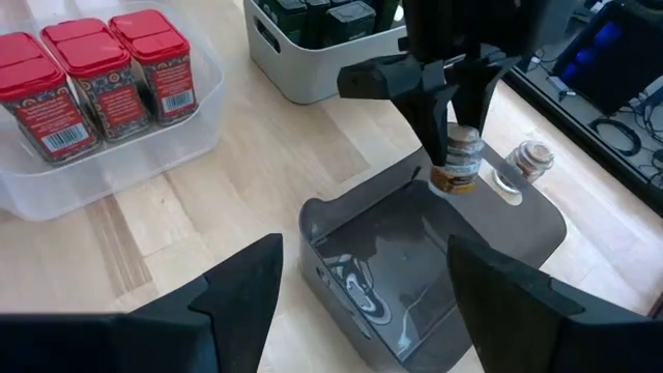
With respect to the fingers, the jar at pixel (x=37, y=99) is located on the left.
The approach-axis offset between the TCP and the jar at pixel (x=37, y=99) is 157 mm.
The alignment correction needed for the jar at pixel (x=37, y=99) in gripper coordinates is 230 mm left and 31 mm up.
